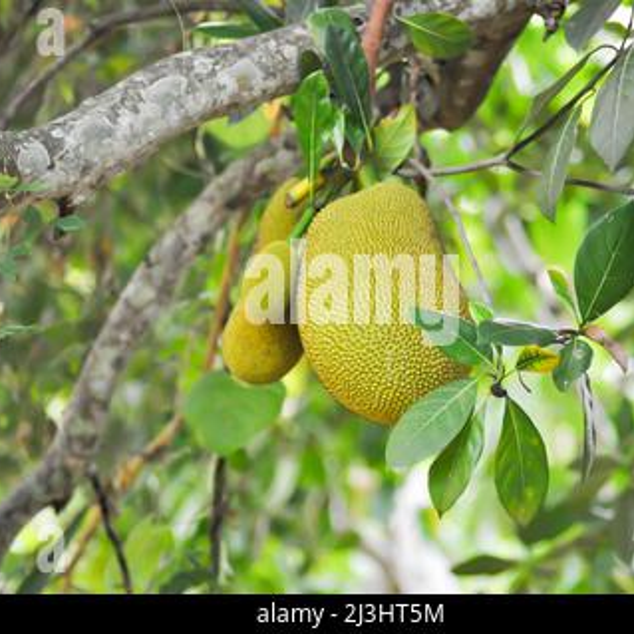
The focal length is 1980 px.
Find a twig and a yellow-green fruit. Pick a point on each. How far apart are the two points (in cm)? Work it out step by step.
Twig: pixel (460, 227), depth ≈ 252.9 cm
Yellow-green fruit: pixel (374, 342), depth ≈ 240.8 cm
Gap in the image plane ≈ 18.3 cm
Depth gap = 252.9 − 240.8 = 12.1 cm
Total distance = √(gap in the image plane² + depth gap²) = √(18.3² + 12.1²) = 21.9 cm
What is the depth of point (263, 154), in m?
3.50
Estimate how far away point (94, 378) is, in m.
3.50
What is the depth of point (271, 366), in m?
2.61
